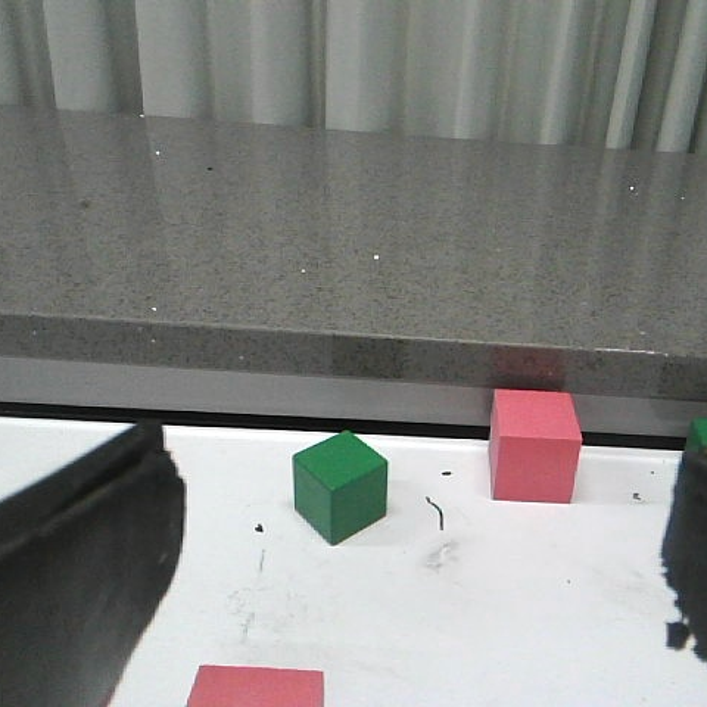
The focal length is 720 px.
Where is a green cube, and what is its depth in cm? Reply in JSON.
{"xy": [338, 486], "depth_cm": 47.9}
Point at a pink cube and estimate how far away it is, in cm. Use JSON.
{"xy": [536, 445], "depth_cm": 52.3}
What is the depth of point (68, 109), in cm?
112.0
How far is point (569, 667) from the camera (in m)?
0.428
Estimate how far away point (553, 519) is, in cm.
53.5
